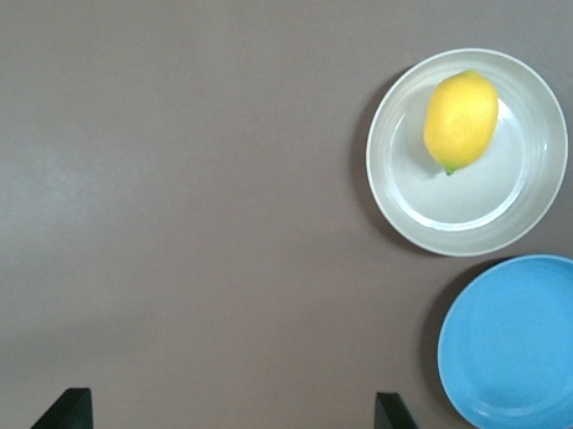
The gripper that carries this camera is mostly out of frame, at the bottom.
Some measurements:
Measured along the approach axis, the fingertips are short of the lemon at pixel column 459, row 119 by 26.5 centimeters.
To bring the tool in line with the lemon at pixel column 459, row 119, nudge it right.
